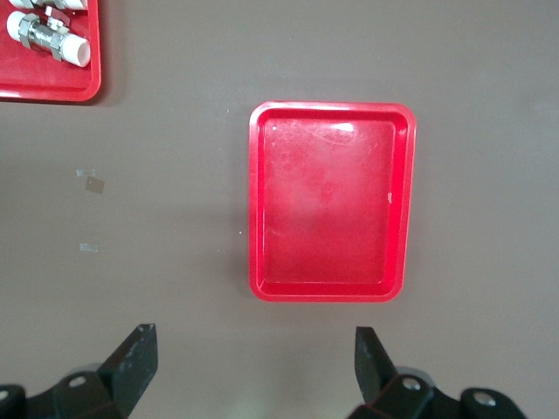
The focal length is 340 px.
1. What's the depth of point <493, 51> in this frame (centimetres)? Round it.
54
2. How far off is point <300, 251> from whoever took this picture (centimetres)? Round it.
59
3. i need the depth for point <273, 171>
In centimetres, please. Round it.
57
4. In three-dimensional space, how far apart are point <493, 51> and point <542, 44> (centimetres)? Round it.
8
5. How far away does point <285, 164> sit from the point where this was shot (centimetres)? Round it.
57
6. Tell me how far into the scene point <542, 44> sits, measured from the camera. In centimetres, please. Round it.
54
